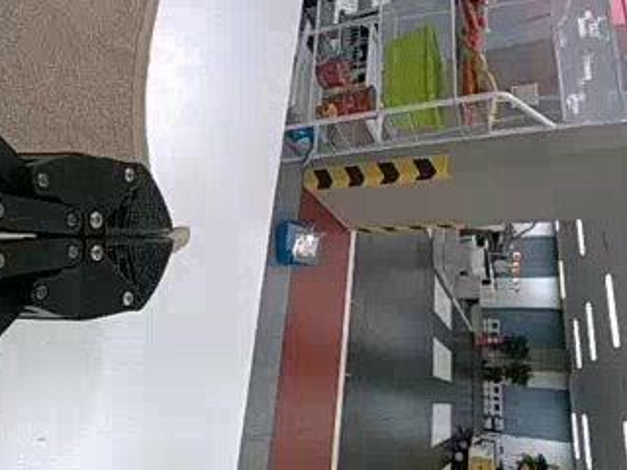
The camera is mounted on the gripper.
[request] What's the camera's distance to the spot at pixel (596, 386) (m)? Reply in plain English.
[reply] Its depth is about 8.62 m.
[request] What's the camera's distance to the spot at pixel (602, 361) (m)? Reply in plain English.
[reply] Its depth is about 8.00 m.
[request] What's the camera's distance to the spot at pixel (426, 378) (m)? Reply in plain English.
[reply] Its depth is about 5.74 m.
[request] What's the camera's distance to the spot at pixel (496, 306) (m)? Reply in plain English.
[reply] Its depth is about 12.93 m.
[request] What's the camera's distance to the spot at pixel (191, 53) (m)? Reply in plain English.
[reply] Its depth is about 0.40 m.
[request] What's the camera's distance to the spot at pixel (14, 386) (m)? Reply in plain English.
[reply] Its depth is about 0.25 m.
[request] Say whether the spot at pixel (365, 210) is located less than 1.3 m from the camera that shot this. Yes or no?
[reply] No
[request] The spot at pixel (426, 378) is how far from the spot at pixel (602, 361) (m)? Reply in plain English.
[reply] approx 4.59 m
